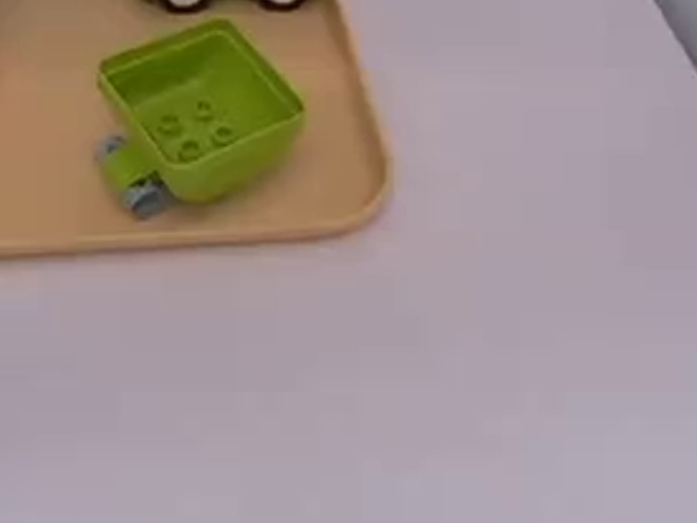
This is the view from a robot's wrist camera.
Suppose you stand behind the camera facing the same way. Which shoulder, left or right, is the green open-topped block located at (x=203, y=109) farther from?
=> right
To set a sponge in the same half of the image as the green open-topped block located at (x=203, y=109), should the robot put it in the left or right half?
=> left
